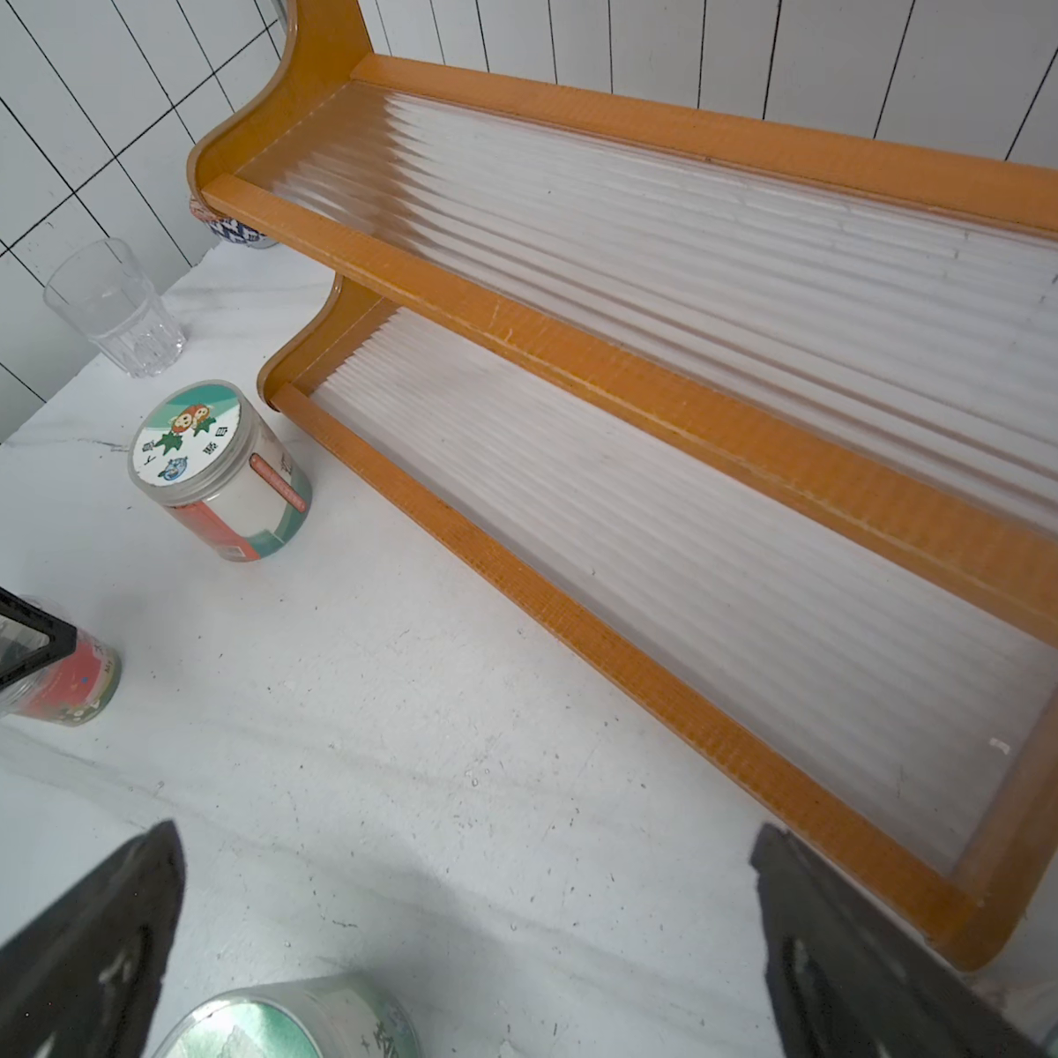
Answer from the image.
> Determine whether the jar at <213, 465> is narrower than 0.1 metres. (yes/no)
yes
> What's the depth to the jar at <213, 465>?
35.4 centimetres
